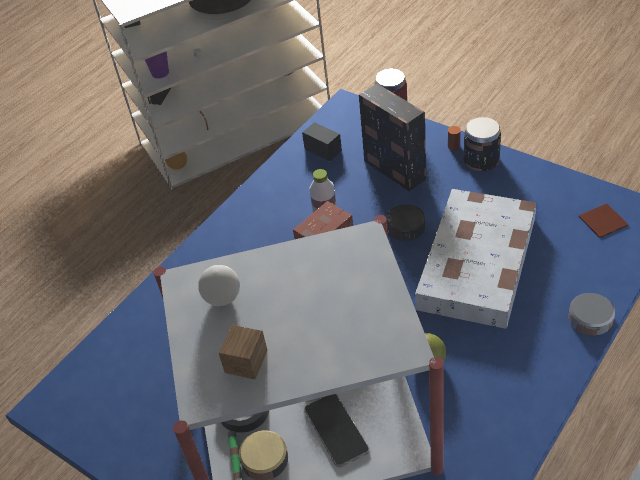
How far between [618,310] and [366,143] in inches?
26.95

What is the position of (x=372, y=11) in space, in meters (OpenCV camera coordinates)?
(0.233, -1.015, 3.913)

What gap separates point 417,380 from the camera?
1683mm

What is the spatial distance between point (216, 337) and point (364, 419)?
0.380 metres

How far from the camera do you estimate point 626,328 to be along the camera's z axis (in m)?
2.625

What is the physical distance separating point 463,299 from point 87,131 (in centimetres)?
223.6

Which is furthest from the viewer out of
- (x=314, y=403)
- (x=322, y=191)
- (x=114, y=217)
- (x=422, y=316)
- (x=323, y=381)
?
(x=114, y=217)

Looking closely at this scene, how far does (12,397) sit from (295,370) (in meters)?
1.641

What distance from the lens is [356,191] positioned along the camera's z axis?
6.738ft

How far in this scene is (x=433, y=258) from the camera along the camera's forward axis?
181.8cm

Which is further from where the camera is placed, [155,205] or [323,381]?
[155,205]

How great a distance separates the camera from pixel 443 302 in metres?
1.750

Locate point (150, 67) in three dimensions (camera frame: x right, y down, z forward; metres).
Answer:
(-0.569, -0.579, 2.959)

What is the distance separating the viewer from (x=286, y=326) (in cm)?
139.1

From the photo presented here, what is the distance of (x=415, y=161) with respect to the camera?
1987 millimetres

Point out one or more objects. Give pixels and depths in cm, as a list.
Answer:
- can (405,222): 192.2 cm
- block (243,351): 130.1 cm

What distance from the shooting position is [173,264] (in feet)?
6.410

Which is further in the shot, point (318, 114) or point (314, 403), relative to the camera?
point (318, 114)
